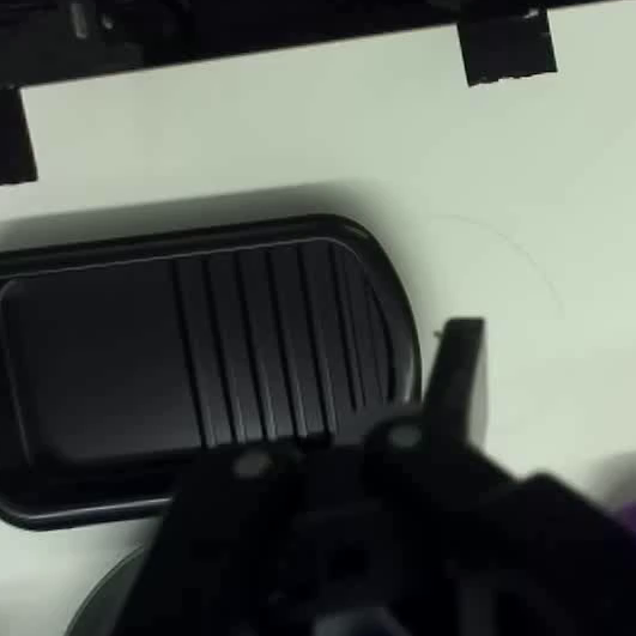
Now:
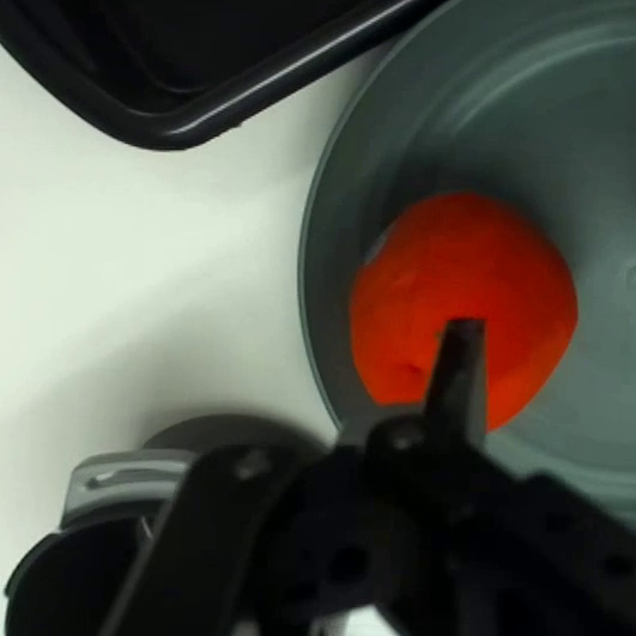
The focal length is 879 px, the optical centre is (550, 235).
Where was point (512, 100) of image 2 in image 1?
hidden
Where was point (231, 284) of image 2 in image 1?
[27, 602]
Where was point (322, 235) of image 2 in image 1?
[96, 611]
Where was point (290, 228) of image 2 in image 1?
[82, 580]
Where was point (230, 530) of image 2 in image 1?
on the gripper
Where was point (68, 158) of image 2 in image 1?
out of view
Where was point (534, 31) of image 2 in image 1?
hidden
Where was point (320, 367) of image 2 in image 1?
out of view
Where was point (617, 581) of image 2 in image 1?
on the gripper
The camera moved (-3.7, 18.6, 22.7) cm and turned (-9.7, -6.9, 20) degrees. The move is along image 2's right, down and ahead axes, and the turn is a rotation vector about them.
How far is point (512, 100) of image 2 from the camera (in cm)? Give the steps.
Same point in image 1: hidden, so can't triangulate
Depth ≈ 32.3 cm
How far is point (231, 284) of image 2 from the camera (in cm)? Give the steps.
Same point in image 1: (27, 602)
Lens distortion: small
With the camera's turn undone = (27, 602) rotated by (9.7, 6.9, -20) degrees = (299, 545)
Disparity in y = 545 − 284 = 261 px
Pixels from centre = 545 − 235 = 310 px
Depth = (focal length × move down − pixels from centre × move ahead) / disparity = (879 × 18.6 − 310 × 22.7) / 261 = (16349.4 − 7037) / 261 = 9312.4 / 261 = 35.7 cm
